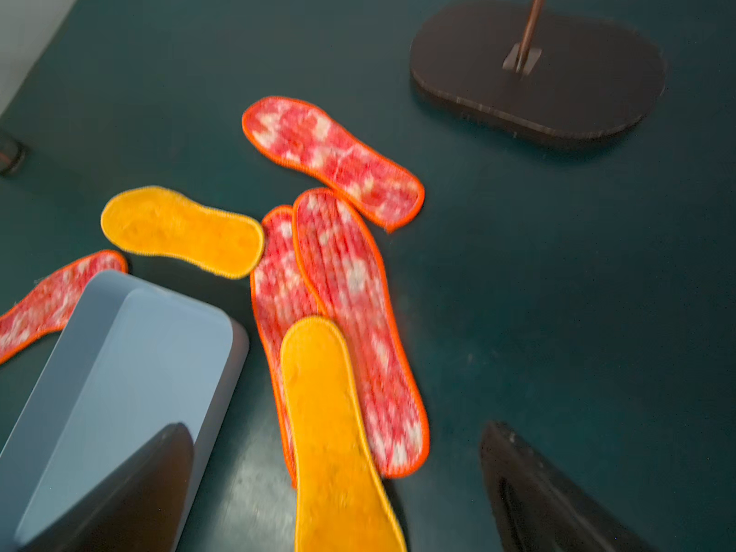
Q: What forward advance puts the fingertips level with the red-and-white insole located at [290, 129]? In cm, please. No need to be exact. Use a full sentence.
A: Looking down the gripper's axis, the fingertips are behind the red-and-white insole located at [290, 129] by 33 cm.
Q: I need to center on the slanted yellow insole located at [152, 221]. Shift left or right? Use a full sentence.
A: In this image, the slanted yellow insole located at [152, 221] sits on the gripper's left.
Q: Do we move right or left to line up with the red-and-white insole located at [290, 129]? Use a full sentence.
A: To reach the red-and-white insole located at [290, 129], the hand has to go left.
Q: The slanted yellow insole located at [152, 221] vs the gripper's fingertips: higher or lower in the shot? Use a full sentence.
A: In the shot, the slanted yellow insole located at [152, 221] appears higher than the gripper's fingertips.
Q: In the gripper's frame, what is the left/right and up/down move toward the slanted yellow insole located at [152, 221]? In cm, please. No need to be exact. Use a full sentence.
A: The in-plane displacement from the gripper axis to the slanted yellow insole located at [152, 221] amounts to 21 cm left and 3 cm down.
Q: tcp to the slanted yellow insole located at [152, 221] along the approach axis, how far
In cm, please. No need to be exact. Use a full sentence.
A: The along-axis distance from the fingertips to the slanted yellow insole located at [152, 221] works out to 29 cm.
